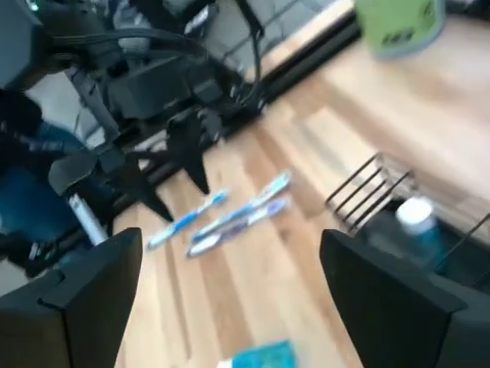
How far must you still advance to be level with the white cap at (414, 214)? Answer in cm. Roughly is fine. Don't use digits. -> fifteen centimetres
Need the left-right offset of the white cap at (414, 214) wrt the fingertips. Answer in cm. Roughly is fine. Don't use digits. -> right seventeen centimetres
